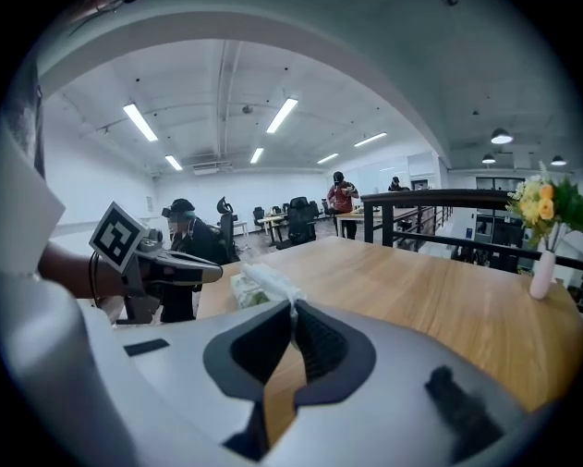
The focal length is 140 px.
1. Give me the range from the camera to pixel [372, 170]. In feet, please. Just the number.
15.1
2. What distance is pixel [211, 217] from the camera at, in feet? Just the number.
15.9
3. how far away is pixel [273, 210] from the camera in this shot
In feet, please. Just the number.
16.8
4. Between pixel [372, 170] and pixel [181, 276], how far is it, in feet? Just the number.
19.8
